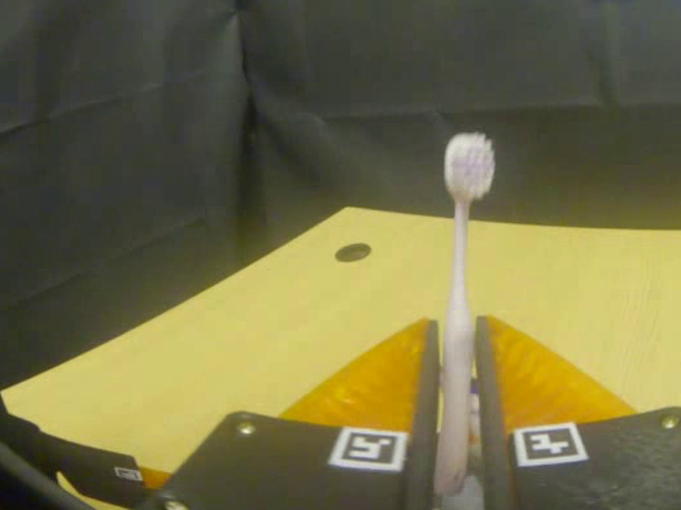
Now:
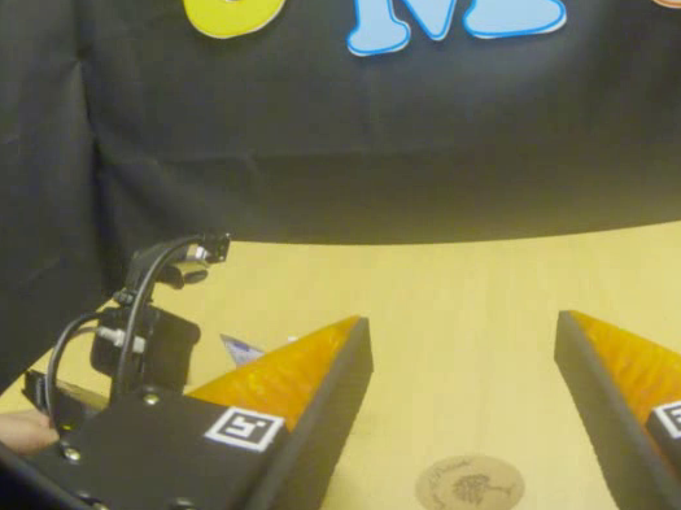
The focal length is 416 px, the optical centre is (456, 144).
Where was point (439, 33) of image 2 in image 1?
out of view
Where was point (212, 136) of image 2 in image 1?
[394, 88]
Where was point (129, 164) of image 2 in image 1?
[284, 121]
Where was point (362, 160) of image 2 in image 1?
[593, 120]
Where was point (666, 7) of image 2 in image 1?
out of view
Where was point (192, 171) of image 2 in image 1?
[363, 130]
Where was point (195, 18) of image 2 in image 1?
out of view
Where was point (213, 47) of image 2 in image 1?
out of view
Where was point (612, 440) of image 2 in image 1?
on the gripper
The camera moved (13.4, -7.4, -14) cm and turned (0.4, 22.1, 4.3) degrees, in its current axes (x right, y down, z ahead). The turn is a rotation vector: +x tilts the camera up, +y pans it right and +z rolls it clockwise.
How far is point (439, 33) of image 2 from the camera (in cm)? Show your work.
Same point in image 1: out of view, so can't triangulate
Estimated depth ~ 64.1 cm
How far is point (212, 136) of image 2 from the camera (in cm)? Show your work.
Same point in image 1: (394, 88)
Lens distortion: too large to triangulate
Estimated depth ~ 80.1 cm
